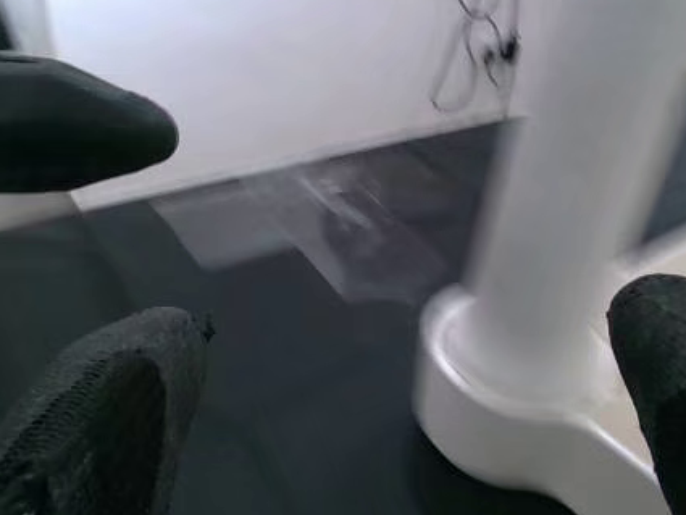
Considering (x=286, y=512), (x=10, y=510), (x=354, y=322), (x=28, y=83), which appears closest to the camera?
(x=10, y=510)

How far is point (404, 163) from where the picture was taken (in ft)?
1.628

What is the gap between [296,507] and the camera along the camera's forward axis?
0.243m

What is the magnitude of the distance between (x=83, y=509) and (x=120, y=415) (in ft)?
0.035

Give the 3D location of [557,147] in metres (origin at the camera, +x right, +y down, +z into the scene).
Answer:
(0.064, -0.033, 0.192)

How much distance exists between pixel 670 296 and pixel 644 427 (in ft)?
0.063

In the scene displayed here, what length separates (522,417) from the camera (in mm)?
234

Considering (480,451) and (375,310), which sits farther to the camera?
(375,310)

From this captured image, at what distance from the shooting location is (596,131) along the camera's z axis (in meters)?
0.185

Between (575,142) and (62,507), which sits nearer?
(62,507)

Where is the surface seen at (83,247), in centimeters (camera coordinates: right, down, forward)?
(-14.6, -0.6, 37.0)

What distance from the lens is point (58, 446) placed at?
6.6 cm

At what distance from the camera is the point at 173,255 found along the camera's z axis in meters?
0.371

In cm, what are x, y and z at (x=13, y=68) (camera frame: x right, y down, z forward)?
(-7.8, -4.5, 15.5)

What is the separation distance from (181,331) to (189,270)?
27.6 centimetres

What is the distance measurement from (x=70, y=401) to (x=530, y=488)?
0.221 meters

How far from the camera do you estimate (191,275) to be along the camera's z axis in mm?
358

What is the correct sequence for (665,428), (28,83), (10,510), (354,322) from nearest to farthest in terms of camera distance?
1. (10,510)
2. (665,428)
3. (28,83)
4. (354,322)

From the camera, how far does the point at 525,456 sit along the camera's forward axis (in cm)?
24.1

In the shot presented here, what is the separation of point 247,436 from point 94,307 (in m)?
0.120

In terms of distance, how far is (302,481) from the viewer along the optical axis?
0.825 ft
